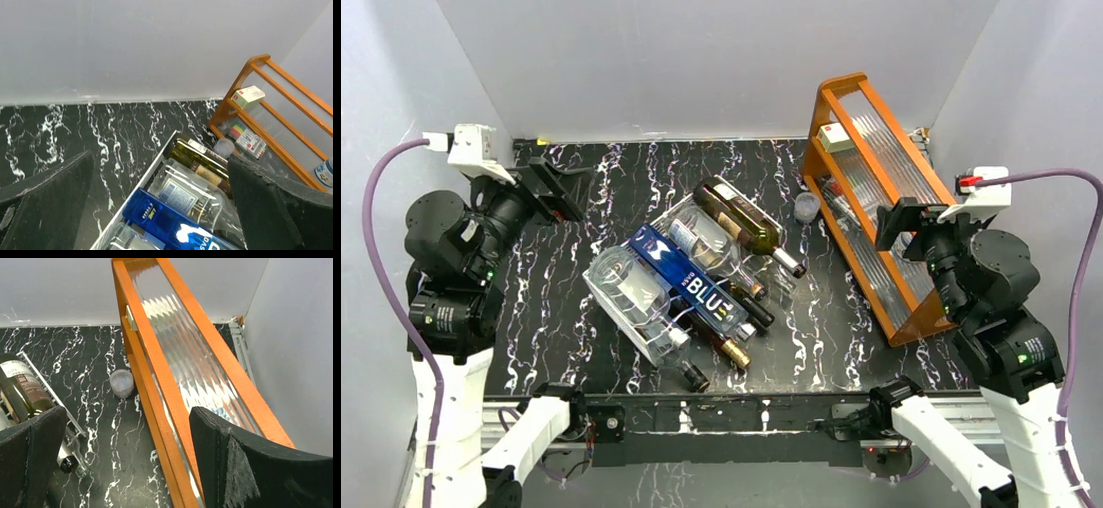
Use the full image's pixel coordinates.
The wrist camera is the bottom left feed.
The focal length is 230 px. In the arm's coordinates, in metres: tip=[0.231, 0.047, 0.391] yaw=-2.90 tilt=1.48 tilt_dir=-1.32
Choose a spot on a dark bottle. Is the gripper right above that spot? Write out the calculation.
Dark bottle: at (19, 387)
Where the gripper would land: (149, 500)
Offset right in the picture: about -0.232 m
Offset up in the picture: about 0.169 m
Picture right, in the arm's axes = (cos(yaw), sin(yaw)) = (cos(-2.90), sin(-2.90)) = (-0.971, -0.239)
Picture up, in the arm's axes = (-sin(yaw), cos(yaw)) = (0.239, -0.971)
Move = offset right * picture right + offset up * picture up = -0.232 * (-0.971, -0.239) + 0.169 * (0.239, -0.971) = (0.266, -0.109) m
Target = tip + move = (0.231, 0.047) + (0.266, -0.109) = (0.497, -0.062) m
Distance to move = sqrt(0.266^2 + (-0.109)^2) = 0.287 m
Lined up (within 0.02 m)? 0.287 >= 0.02, so no
